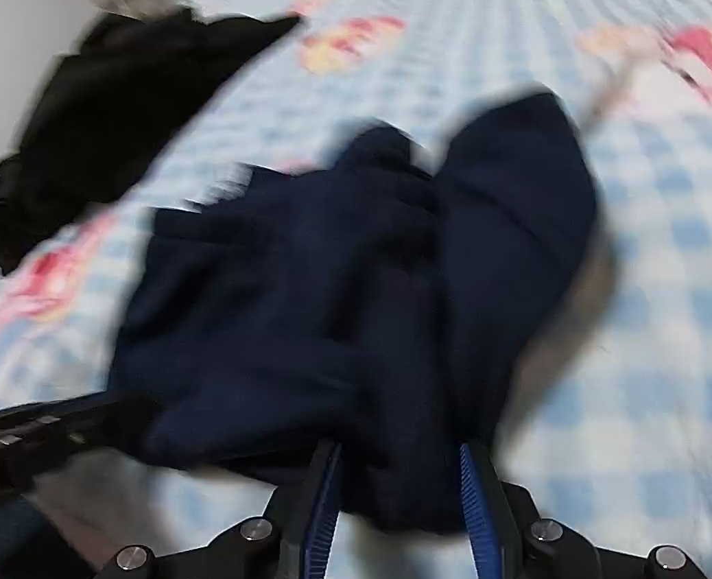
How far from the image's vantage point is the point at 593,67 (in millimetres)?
202

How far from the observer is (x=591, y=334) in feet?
0.363

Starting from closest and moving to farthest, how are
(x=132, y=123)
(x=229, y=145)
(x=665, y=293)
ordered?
(x=665, y=293), (x=229, y=145), (x=132, y=123)

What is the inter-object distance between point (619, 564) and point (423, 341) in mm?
77

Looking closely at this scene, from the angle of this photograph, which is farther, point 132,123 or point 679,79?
point 132,123

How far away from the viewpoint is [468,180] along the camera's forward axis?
13.5 cm

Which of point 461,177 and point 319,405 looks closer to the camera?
point 319,405

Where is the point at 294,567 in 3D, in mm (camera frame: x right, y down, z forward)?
(-12, 48, 62)

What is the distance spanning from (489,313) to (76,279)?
0.267 metres

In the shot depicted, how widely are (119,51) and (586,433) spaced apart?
0.490 meters

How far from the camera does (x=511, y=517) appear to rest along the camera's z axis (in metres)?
0.072

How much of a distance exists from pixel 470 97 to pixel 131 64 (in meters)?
0.346

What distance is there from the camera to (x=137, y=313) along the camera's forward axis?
0.164 metres

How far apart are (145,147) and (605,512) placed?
1.478 feet

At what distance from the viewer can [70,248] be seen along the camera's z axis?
31.1 centimetres

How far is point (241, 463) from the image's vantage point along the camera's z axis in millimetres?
130

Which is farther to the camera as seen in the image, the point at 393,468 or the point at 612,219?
the point at 612,219

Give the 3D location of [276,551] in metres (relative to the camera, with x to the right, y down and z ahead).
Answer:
(-0.016, 0.049, 0.068)

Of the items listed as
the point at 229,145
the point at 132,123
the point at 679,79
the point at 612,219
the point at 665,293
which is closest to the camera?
the point at 665,293

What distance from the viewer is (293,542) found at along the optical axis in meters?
0.068

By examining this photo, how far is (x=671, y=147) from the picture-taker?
13.9 centimetres

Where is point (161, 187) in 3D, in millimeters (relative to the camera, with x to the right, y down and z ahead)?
(-152, -82, 299)

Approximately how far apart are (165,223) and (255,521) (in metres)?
0.145
